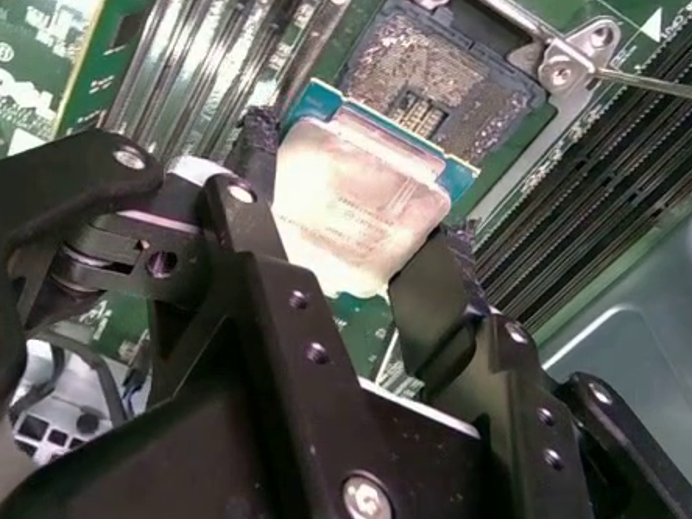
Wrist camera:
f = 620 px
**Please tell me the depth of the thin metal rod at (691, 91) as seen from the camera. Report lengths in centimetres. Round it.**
Its depth is about 14 cm.

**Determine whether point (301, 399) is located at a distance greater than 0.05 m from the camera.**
Yes.

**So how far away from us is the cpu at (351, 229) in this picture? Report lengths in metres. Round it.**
Roughly 0.15 m.

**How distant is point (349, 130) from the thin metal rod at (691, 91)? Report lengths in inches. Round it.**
Approximately 3 in.

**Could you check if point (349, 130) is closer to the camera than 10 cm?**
No.

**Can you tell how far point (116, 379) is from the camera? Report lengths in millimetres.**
236 mm from the camera.

